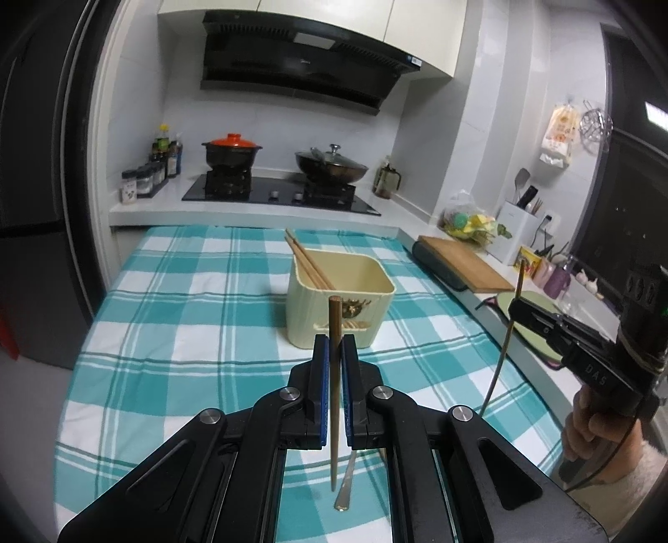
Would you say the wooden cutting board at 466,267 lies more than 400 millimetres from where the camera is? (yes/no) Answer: Yes.
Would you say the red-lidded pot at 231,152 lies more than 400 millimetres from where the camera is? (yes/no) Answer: Yes.
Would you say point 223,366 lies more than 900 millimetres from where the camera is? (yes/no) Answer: No.
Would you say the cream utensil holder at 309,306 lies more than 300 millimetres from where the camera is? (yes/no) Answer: Yes.
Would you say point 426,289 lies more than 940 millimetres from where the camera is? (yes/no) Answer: No.
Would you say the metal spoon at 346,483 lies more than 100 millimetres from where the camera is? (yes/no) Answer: Yes.
